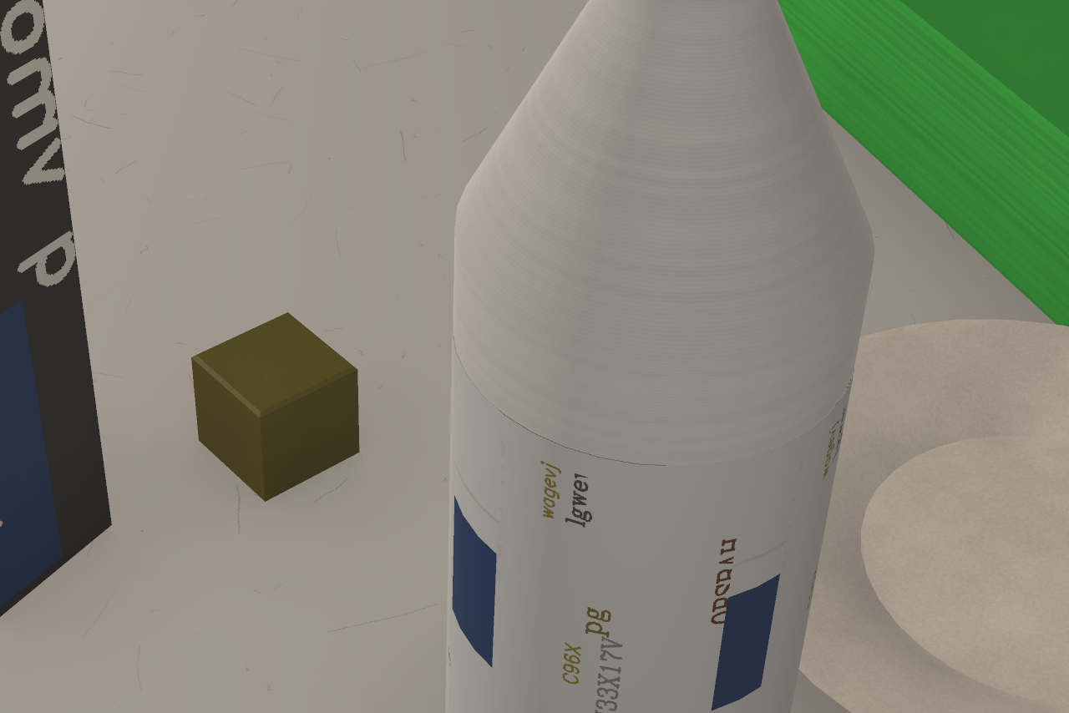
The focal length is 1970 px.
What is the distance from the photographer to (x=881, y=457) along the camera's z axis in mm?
483

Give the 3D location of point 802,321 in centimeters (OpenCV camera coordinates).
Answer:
(4.0, -0.5, 29.2)

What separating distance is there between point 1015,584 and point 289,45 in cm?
30.5

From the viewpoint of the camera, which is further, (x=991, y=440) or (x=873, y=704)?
(x=991, y=440)

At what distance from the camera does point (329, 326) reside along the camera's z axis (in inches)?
20.63

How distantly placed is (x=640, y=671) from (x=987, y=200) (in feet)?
0.870

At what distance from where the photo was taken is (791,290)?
0.953ft

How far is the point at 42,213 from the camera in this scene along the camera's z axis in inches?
15.65

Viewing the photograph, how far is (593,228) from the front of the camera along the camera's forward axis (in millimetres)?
286

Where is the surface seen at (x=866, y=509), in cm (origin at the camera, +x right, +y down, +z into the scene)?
(8.0, 3.7, 47.1)

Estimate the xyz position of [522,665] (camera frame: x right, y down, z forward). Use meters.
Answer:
(-0.002, 0.053, 0.339)

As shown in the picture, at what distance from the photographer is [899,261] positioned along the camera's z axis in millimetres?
557

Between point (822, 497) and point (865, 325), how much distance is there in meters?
0.213

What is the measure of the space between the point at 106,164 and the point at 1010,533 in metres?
0.281

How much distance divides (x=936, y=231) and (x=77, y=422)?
10.27 inches

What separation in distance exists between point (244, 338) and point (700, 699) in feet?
0.589

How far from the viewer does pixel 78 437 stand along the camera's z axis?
43.7cm

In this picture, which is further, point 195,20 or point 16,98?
point 195,20

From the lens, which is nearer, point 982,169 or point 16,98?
point 16,98

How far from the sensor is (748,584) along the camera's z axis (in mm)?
323

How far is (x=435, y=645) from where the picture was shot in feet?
1.435

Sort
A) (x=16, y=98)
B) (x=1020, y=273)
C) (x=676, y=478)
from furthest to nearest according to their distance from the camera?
(x=1020, y=273), (x=16, y=98), (x=676, y=478)

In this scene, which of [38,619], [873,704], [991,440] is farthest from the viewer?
[991,440]
